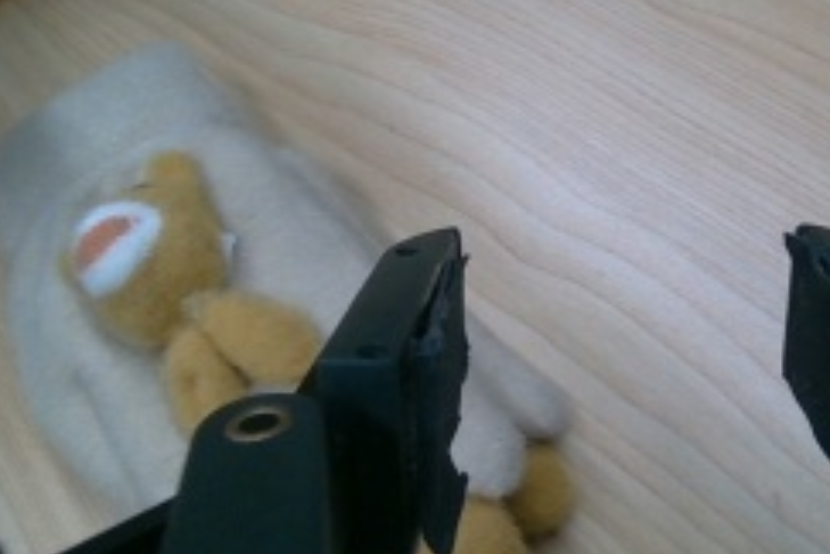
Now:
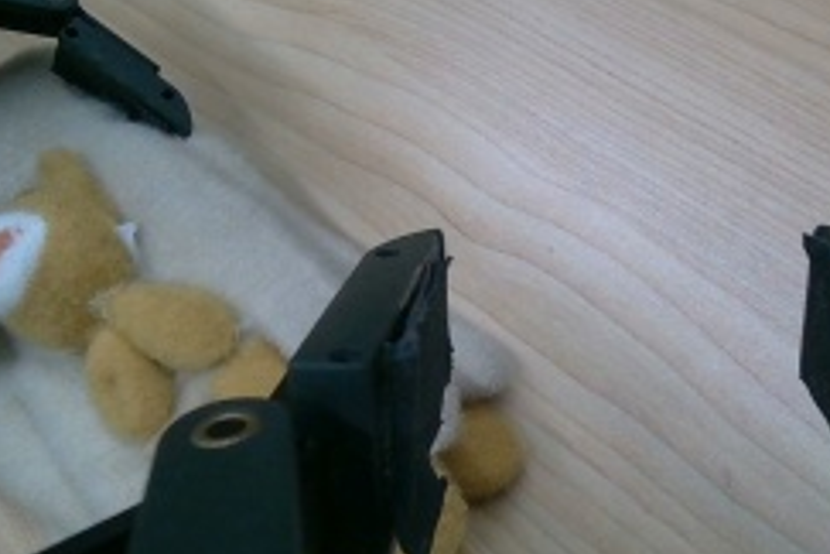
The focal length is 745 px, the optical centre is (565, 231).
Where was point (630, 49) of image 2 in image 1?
[675, 77]
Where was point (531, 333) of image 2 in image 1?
[584, 355]
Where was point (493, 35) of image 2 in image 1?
[541, 61]
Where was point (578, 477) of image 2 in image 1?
[633, 496]
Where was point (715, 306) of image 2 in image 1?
[762, 332]
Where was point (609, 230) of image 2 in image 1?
[658, 256]
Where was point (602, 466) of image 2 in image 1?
[656, 486]
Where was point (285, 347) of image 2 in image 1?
hidden
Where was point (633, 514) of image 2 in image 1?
[686, 533]
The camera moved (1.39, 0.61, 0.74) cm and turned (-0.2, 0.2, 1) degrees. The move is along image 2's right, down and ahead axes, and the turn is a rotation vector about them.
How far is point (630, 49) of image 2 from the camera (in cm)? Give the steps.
Match in image 1: (675, 77)
Lens distortion: small
Corrected for the turn = (675, 77) rotated by (0.2, -0.2, -1) degrees = (670, 72)
Disparity in x = 670 - 630 = 40 px
Pixels from centre = 670 - 565 = 105 px
Depth = (focal length · move right - pixels from centre · move ahead) / disparity = (745 · 1.39 - 105 · 0.74) / 40 = (1035.55 - 77.7) / 40 = 957.85 / 40 = 23.9 cm
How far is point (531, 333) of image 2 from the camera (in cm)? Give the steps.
Match in image 1: (584, 355)
Lens distortion: small
Corrected for the turn = (584, 355) rotated by (0.2, -0.2, -1) degrees = (584, 352)
Disparity in x = 584 - 531 = 53 px
Pixels from centre = 584 - 565 = 19 px
Depth = (focal length · move right - pixels from centre · move ahead) / disparity = (745 · 1.39 - 19 · 0.74) / 53 = (1035.55 - 14.06) / 53 = 1021.49 / 53 = 19.3 cm
